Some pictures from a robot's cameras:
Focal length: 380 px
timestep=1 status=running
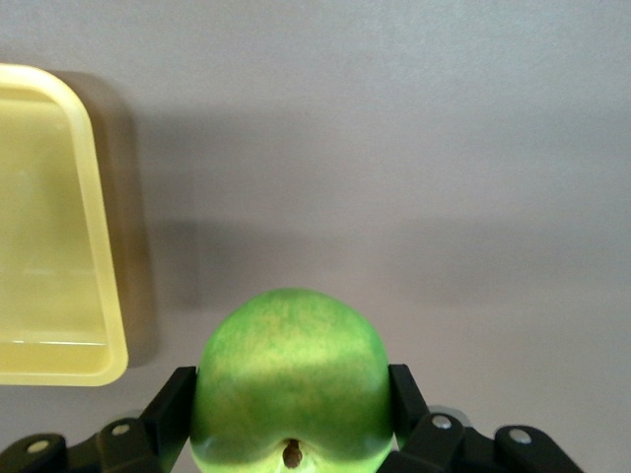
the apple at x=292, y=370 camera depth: 126 millimetres
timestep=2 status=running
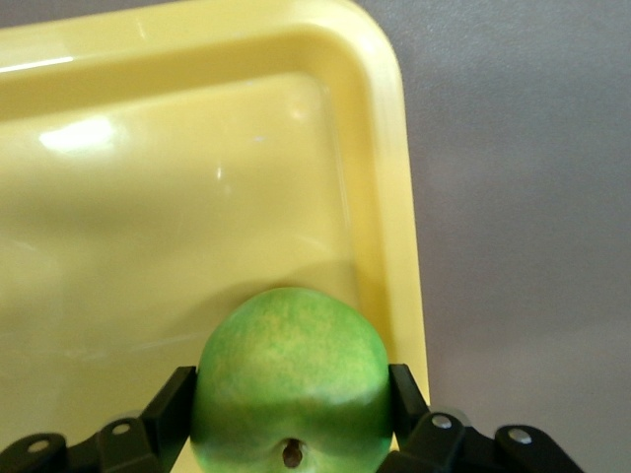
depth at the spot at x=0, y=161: 156 millimetres
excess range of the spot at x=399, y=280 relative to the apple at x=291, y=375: 35 millimetres
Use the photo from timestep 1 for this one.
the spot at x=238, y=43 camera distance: 264 millimetres
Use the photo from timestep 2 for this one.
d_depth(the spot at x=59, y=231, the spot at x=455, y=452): 71 millimetres
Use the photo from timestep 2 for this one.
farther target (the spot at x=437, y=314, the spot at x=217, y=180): the spot at x=437, y=314
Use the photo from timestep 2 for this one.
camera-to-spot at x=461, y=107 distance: 173 millimetres
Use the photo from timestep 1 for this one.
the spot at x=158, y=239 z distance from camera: 319 millimetres
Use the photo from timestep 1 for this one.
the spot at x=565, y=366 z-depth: 384 millimetres
